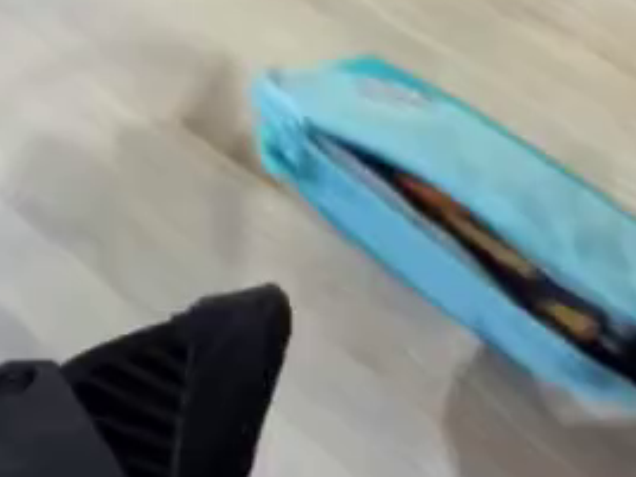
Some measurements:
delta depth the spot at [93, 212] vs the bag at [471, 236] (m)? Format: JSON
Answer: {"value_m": 0.148}
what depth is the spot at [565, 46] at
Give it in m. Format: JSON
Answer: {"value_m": 0.421}
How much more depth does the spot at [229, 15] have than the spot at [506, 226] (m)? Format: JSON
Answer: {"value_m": 0.166}
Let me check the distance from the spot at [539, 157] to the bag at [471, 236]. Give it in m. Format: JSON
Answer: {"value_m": 0.043}
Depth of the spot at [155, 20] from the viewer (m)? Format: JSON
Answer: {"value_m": 0.504}
